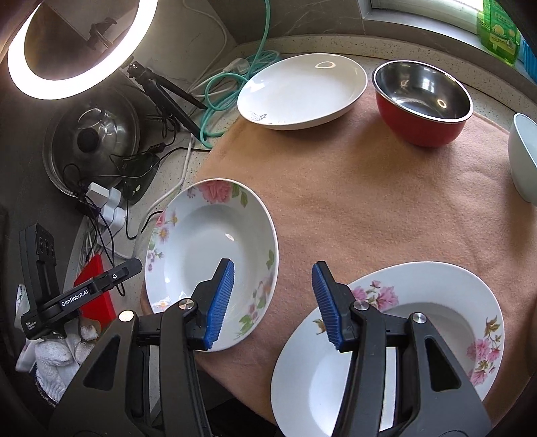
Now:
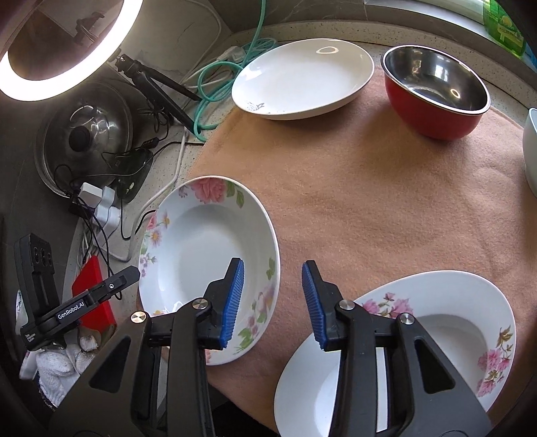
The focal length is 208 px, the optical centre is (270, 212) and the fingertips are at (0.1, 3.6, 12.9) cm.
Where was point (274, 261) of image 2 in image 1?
[273, 254]
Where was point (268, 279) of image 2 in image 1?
[268, 269]
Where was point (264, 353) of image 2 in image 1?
[262, 342]
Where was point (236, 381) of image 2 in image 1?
[234, 370]
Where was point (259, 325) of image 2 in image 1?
[258, 311]
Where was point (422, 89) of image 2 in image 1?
[409, 101]
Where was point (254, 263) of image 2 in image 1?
[254, 256]
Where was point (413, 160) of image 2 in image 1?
[400, 166]
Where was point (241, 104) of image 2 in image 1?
[245, 114]
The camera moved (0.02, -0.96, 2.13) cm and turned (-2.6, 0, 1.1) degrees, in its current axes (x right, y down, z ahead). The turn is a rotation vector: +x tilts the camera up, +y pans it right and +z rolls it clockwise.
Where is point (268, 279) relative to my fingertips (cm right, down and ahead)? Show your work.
In image 1: (268, 269)
Lens distortion: small
With the camera's turn undone = (268, 269) rotated by (2.6, 0, -1.1) degrees = (269, 259)
Parallax in y = 259 - 279 = -20 px
Pixels from centre = 259 - 212 = 47 px
Depth = (focal length · move down - pixels from centre · move ahead) / parallax = (208 · (-0.96) - 47 · 2.13) / (-20) = (-199.68 - 100.11) / (-20) = -299.79 / (-20) = 15.0 cm
Right of the camera ≈ -0.1 cm
Down from the camera ≈ 5.0 cm
From the fingertips = (right, down, depth) - fingertips = (-0.1, 5.0, 15.0) - (0.1, 3.6, 12.9) = (-0.2, 1.4, 2.1) cm
Would closing now pinch that exact spot? no
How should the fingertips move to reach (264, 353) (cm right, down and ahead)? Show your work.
In image 1: (262, 342)
Lens distortion: too large to triangulate
Depth by eye ≈ 15.1 cm
Right of the camera ≈ -0.5 cm
Down from the camera ≈ 12.3 cm
From the fingertips = (right, down, depth) - fingertips = (-0.5, 12.3, 15.1) - (0.1, 3.6, 12.9) = (-0.6, 8.7, 2.2) cm
Would closing now pinch that exact spot? no
